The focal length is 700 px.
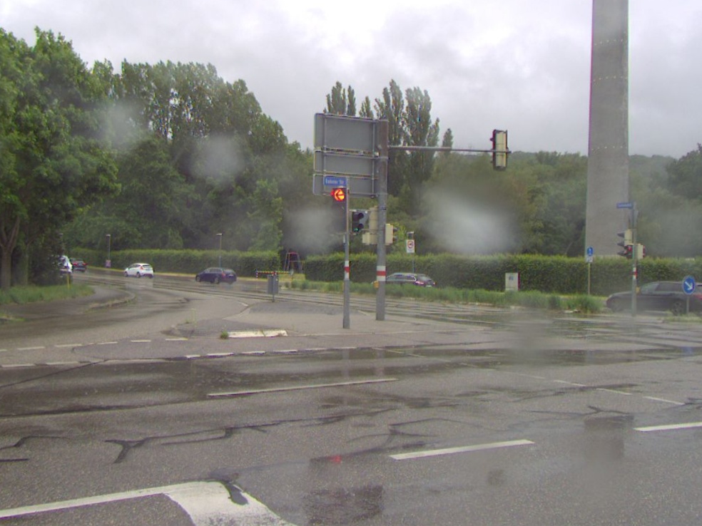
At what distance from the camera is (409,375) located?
32.7 ft

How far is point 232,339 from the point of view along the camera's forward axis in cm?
1378

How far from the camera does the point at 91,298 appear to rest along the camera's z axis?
24913 millimetres

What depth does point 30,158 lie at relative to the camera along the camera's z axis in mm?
27660

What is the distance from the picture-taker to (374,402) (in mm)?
21882

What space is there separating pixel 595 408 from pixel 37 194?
3133 cm

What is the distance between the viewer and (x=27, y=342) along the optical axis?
12.2m

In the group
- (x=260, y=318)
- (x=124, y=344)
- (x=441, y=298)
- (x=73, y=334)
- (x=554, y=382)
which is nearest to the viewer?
(x=554, y=382)

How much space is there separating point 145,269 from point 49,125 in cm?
4360

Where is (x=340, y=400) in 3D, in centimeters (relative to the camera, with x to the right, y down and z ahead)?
(-30, 344, 1842)

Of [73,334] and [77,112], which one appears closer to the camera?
[73,334]

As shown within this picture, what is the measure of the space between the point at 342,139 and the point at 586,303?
49.9ft

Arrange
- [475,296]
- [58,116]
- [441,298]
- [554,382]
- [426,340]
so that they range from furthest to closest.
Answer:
[441,298], [475,296], [58,116], [426,340], [554,382]

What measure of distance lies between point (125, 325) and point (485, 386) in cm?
958

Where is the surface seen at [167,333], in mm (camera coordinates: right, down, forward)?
(-3783, 1398, 14071)

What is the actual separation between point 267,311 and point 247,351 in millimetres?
9111

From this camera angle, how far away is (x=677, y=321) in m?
28.4

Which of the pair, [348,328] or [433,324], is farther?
[433,324]

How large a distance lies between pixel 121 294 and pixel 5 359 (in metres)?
19.2

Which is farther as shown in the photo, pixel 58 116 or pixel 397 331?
pixel 58 116

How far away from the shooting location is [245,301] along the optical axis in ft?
86.4

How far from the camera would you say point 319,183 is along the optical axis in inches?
851

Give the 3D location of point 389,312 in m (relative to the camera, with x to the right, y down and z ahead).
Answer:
(1.16, 1.51, 22.53)
